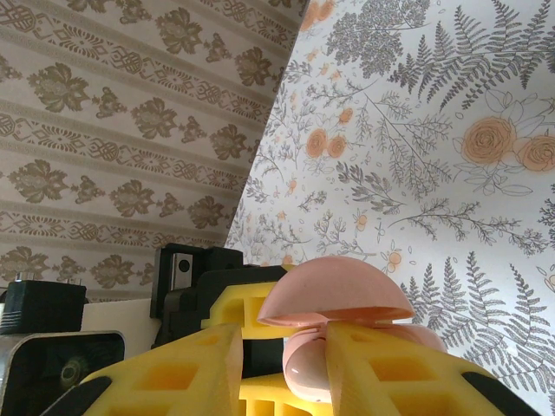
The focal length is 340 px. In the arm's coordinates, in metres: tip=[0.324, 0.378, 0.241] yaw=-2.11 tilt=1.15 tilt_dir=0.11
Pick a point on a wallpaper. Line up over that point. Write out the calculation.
Wallpaper: at (405, 159)
Going straight down, the gripper lands at: (322, 336)
Gap right in the image ≈ -0.082 m, ignoring height (the point only appears right of the landing spot because of the viewpoint)
Gap up in the image ≈ 0.164 m
Image right, in the arm's axes = (cos(yaw), sin(yaw)) = (cos(-2.11), sin(-2.11)) = (-0.513, -0.858)
Image up, in the arm's axes = (-sin(yaw), cos(yaw)) = (0.858, -0.513)
Move = gap right · image right + gap up · image up = -0.082 · (-0.513, -0.858) + 0.164 · (0.858, -0.513) = (0.183, -0.014) m
New position = tip + move = (0.324, 0.378) + (0.183, -0.014) = (0.507, 0.364) m
Distance to move = √(0.183² + (-0.014)²) = 0.184 m
Lined up to begin with (within 0.02 m)? 0.184 ≥ 0.02, so no
